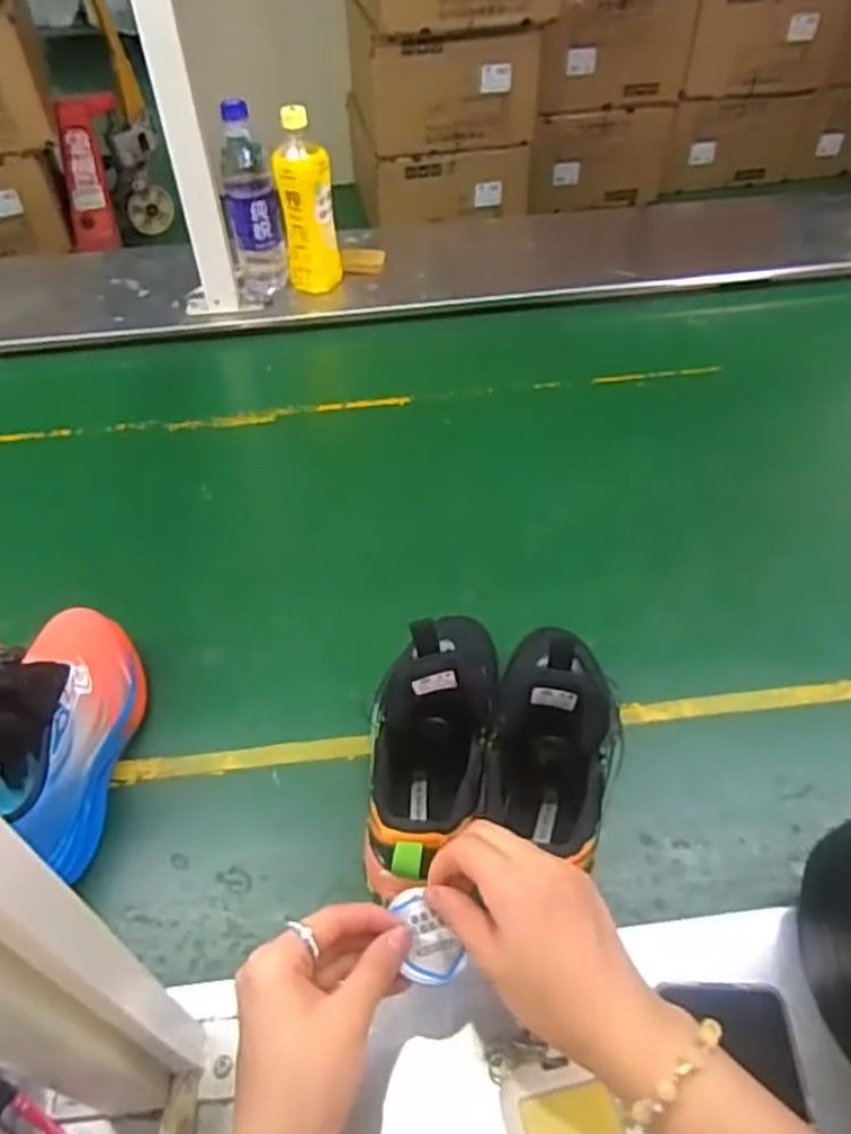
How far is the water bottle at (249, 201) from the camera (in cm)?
98.4
